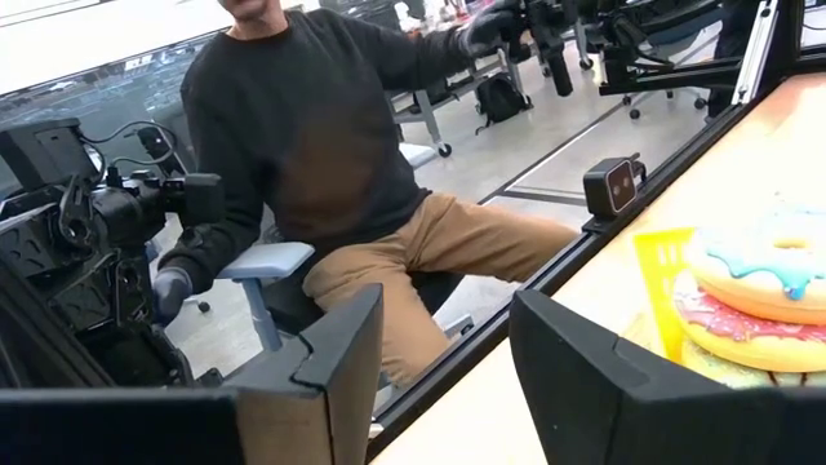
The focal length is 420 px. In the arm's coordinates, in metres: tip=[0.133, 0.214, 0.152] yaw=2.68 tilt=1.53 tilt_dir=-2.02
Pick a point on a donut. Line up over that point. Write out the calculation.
Donut: at (764, 279)
Where the gripper would land: below the picture
Offset right in the picture ≈ 0.127 m
Offset up in the picture ≈ 0.069 m
Picture right, in the arm's axes = (cos(yaw), sin(yaw)) = (cos(2.68), sin(2.68)) = (-0.895, 0.445)
Picture up, in the arm's axes = (-sin(yaw), cos(yaw)) = (-0.445, -0.895)
Move = offset right * picture right + offset up * picture up = 0.127 * (-0.895, 0.445) + 0.069 * (-0.445, -0.895) = (-0.144, -0.005) m
Goal = tip + move = (0.133, 0.214) + (-0.144, -0.005) = (-0.011, 0.209) m
Distance to move = sqrt((-0.144)^2 + (-0.005)^2) = 0.144 m
Lined up to begin with (within 0.02 m)? 0.144 >= 0.02, so no
